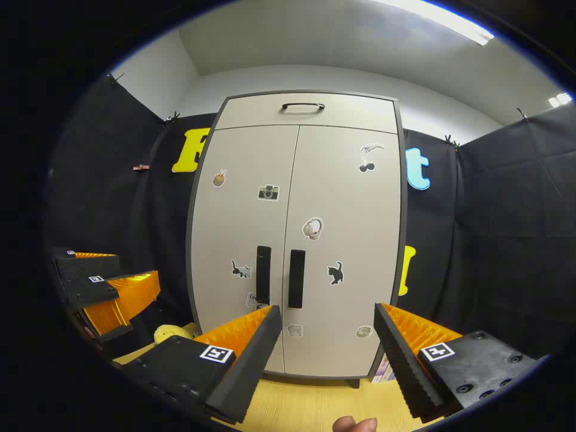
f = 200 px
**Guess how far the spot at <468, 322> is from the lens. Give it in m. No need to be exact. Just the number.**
0.44

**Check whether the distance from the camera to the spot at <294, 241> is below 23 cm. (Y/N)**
N

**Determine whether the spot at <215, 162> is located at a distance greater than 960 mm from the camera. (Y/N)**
N

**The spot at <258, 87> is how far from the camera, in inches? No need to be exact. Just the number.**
44

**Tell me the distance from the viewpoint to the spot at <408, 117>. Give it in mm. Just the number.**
1009

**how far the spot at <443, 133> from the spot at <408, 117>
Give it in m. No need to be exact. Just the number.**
0.31

